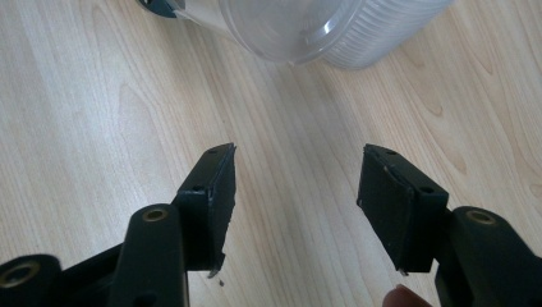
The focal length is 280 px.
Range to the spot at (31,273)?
Around 0.052 m.
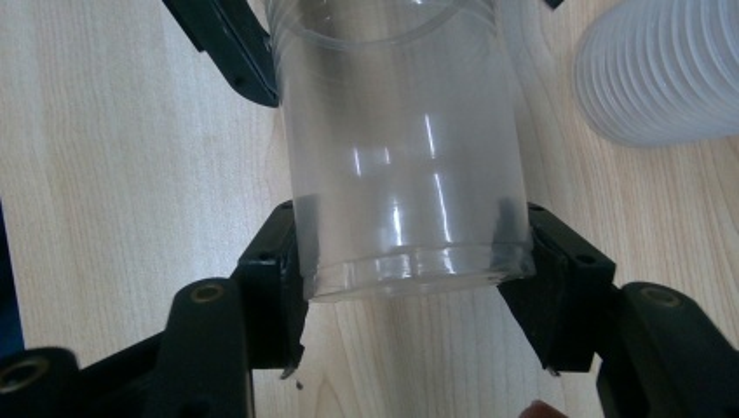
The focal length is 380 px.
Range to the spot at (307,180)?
Around 0.079 m.
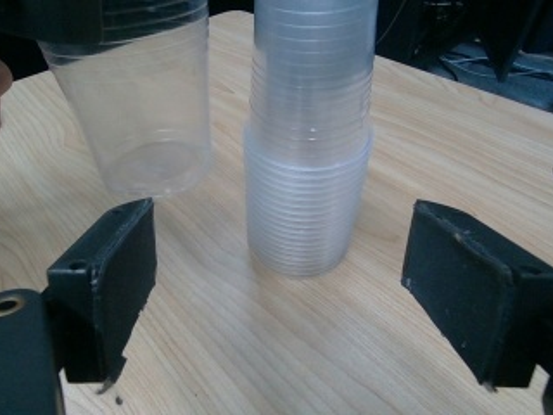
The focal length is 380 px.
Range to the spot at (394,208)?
Around 0.297 m.
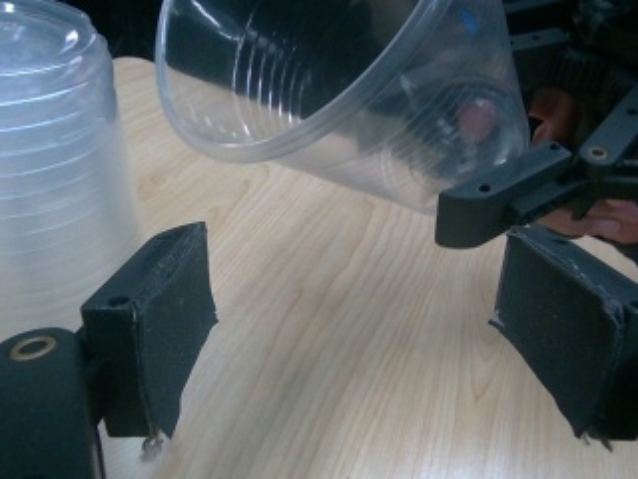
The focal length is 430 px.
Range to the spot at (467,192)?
Around 0.119 m.
